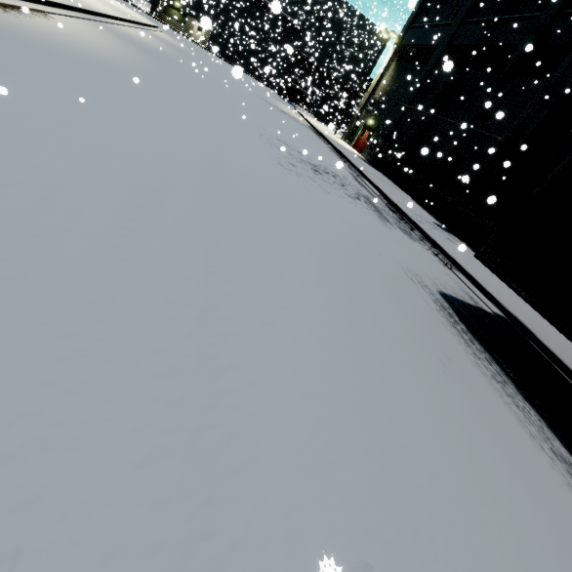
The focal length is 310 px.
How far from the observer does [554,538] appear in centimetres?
310

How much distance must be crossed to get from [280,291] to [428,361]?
8.17ft

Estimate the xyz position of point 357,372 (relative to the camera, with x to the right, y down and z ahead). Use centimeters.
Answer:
(85, 100, 365)

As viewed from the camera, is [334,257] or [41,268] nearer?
[41,268]

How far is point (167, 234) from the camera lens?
396 cm

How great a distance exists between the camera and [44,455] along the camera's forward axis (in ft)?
5.81

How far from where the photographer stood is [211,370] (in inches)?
107

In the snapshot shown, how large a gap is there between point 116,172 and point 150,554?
15.1 ft

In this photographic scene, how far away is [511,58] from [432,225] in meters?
10.9

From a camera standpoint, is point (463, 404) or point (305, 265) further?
point (305, 265)

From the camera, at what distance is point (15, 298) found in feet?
7.82

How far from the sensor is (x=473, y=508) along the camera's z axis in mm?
2910

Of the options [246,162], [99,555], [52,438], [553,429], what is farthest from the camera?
[246,162]

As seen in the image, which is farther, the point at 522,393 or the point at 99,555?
the point at 522,393

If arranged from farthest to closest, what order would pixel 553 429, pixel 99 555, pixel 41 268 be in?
pixel 553 429 → pixel 41 268 → pixel 99 555

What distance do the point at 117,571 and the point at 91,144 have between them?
5.33 meters

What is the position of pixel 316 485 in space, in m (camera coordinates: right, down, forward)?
(0.24, 1.49, 2.37)

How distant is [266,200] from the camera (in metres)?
6.81

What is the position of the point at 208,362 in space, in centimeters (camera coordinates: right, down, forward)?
(-67, 66, 276)

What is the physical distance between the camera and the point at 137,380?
234 centimetres

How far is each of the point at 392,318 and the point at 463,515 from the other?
2.89 m

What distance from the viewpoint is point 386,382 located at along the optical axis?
3758 mm

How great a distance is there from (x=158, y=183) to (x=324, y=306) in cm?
321
